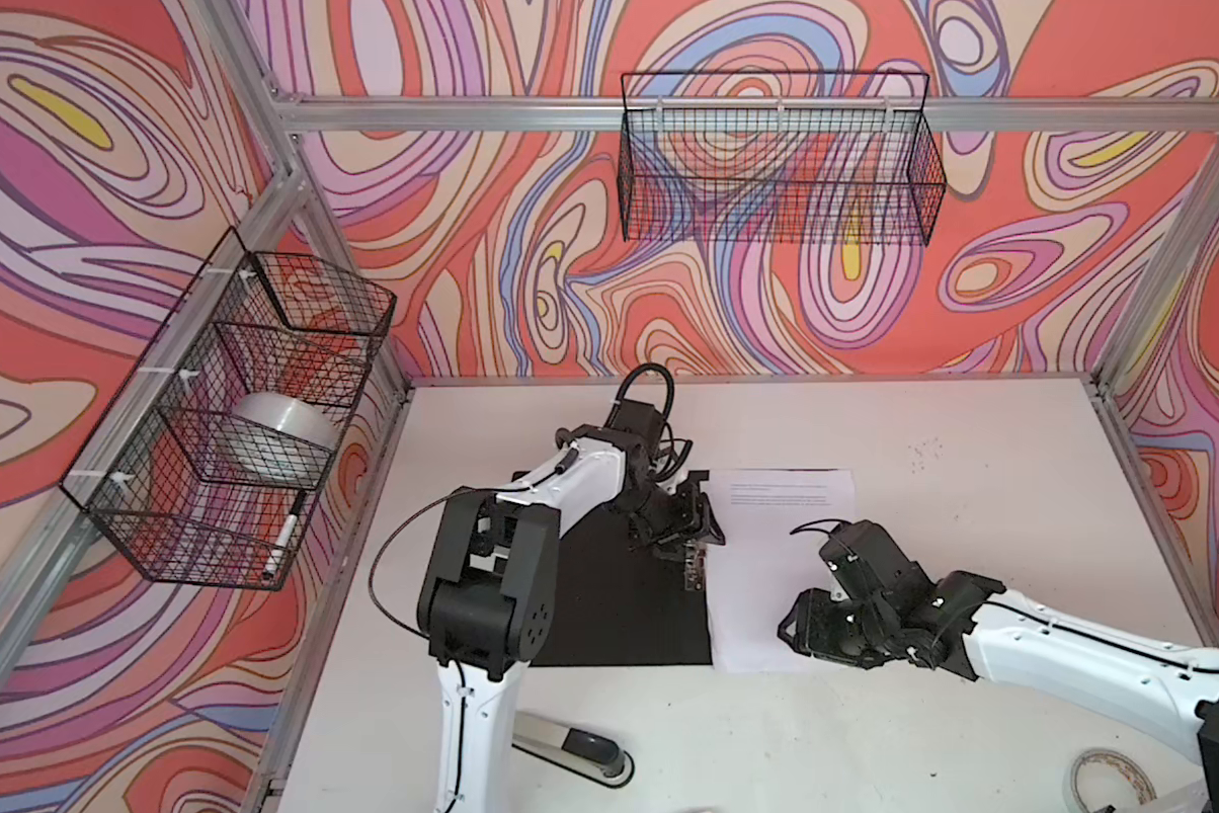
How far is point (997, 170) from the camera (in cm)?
101.3
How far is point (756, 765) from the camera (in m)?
0.85
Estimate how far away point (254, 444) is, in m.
0.72
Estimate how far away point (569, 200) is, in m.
1.03
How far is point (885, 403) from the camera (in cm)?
121.8
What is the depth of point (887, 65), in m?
0.92
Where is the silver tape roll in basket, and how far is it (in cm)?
(287, 415), 75.8 cm
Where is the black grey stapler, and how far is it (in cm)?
(594, 756), 79.7 cm
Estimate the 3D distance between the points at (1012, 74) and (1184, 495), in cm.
64.0
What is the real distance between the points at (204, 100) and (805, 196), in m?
0.73
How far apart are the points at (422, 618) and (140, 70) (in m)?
0.62
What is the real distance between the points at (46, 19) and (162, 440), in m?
0.36
